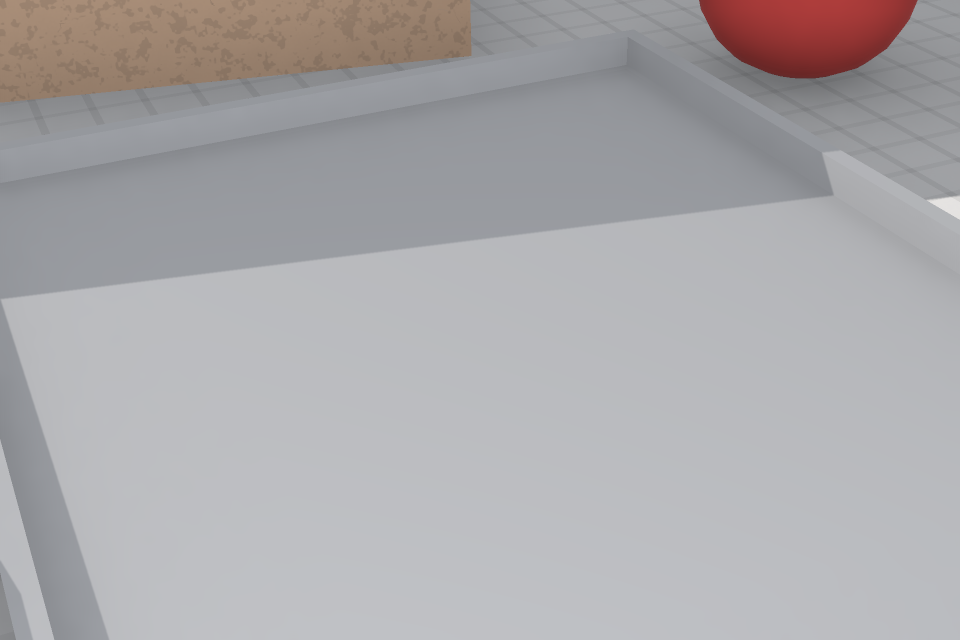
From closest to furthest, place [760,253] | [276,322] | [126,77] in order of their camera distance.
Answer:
[276,322] → [760,253] → [126,77]

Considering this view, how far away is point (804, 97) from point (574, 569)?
20.7 centimetres

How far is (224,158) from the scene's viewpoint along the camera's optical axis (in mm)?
338

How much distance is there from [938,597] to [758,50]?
7.95 inches

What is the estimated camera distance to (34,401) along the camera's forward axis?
9.75 inches

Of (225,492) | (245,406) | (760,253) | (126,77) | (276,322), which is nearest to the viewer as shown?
(225,492)

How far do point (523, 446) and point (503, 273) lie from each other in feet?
0.199

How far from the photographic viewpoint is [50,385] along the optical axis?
0.252 m

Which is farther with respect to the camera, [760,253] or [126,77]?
[126,77]

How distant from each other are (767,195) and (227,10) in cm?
16.3

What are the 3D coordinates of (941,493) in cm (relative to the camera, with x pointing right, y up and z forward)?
(7.4, -2.8, 22.0)

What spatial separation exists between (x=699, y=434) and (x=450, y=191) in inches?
4.23

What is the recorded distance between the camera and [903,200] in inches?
11.51

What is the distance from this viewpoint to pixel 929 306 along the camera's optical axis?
0.887 ft

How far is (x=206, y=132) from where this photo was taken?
13.55 inches

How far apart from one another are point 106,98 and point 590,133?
13.7cm

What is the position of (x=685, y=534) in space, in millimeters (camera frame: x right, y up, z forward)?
(32, -33, 213)

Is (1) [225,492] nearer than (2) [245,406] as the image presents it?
Yes

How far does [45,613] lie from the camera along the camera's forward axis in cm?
18.8

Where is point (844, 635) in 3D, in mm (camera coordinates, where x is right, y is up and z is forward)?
(51, -44, 193)

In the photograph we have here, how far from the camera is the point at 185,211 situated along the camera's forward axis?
313mm

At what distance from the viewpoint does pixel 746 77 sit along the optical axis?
1.267 feet
